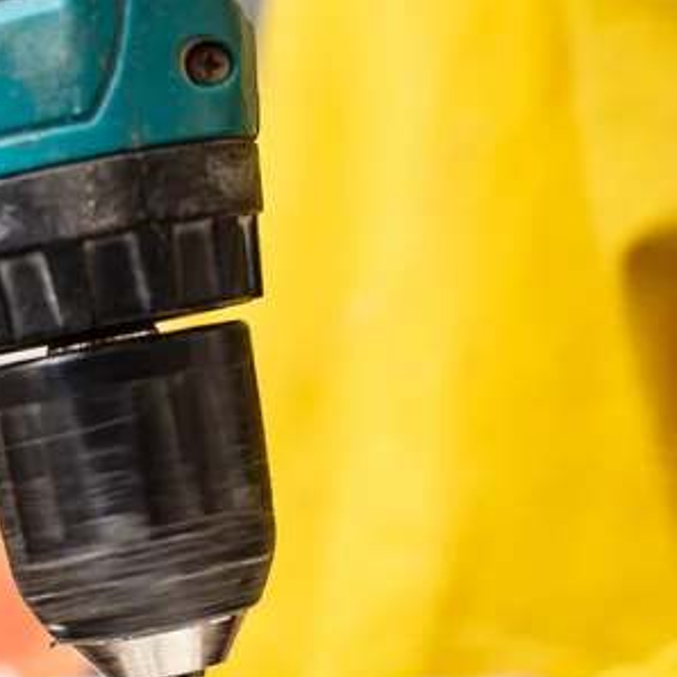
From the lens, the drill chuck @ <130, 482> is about 34.4 cm away.
